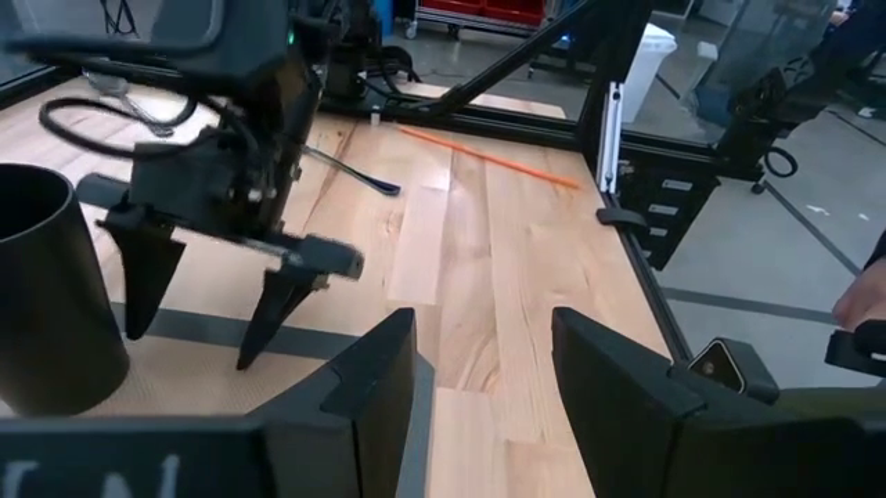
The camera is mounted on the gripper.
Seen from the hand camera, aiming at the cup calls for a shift down.
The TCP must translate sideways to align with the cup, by 21.7 centimetres to the left.
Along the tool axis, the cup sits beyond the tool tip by 10.8 centimetres.
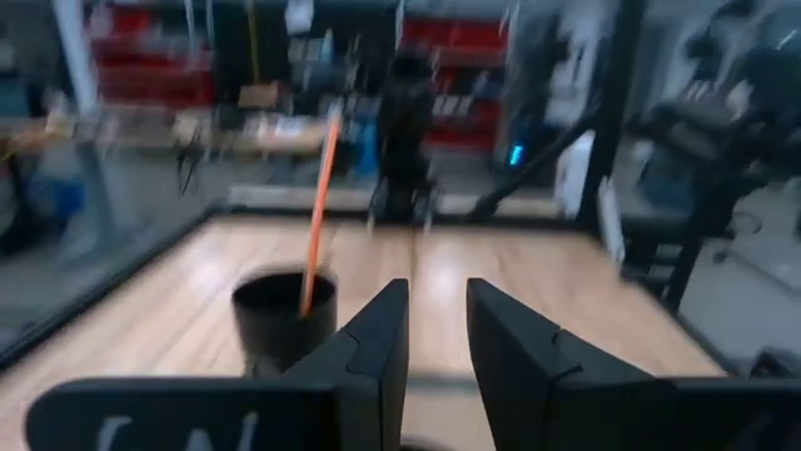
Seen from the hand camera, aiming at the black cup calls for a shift down.
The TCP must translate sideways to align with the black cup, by 9.3 centimetres to the left.
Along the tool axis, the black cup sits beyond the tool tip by 13.7 centimetres.
